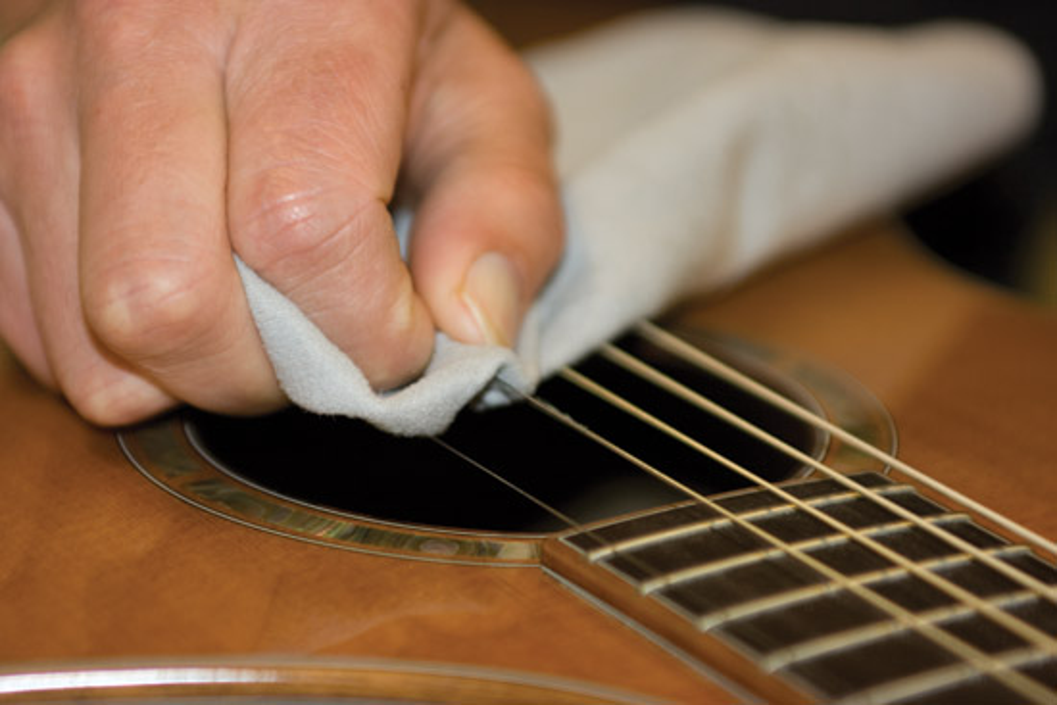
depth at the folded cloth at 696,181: 36.1 cm.
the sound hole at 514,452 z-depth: 29.1 cm.
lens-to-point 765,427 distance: 30.1 cm.
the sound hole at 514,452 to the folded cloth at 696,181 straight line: 9.5 cm.
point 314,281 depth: 27.1 cm.
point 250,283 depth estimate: 27.1 cm.
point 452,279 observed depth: 29.5 cm.
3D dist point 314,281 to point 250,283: 1.0 cm.
